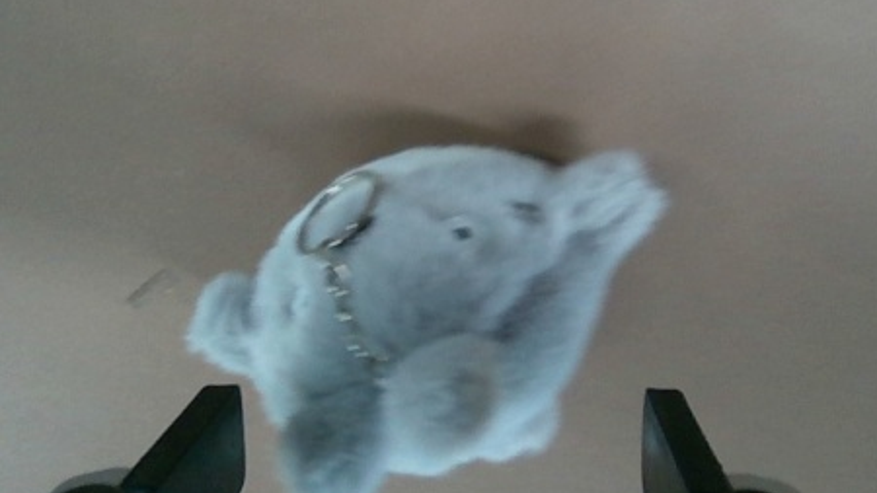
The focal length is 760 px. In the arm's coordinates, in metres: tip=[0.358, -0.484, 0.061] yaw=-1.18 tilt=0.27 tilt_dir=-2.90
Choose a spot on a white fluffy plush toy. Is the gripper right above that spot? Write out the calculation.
White fluffy plush toy: pixel (412, 324)
Spot straight below the gripper: (442, 438)
Offset right in the picture ≈ -0.007 m
Offset up in the picture ≈ 0.021 m
Picture right, in the arm's axes = (cos(yaw), sin(yaw)) = (cos(-1.18), sin(-1.18)) = (0.381, -0.925)
Picture up, in the arm's axes = (-sin(yaw), cos(yaw)) = (0.925, 0.381)
Move = offset right × picture right + offset up × picture up = -0.007 × (0.381, -0.925) + 0.021 × (0.925, 0.381) = (0.017, 0.014) m
Goal = tip + move = (0.358, -0.484) + (0.017, 0.014) = (0.375, -0.470) m
Distance to move = √(0.017² + 0.014²) = 0.022 m
Lined up (within 0.02 m)? 0.022 ≥ 0.02, so no
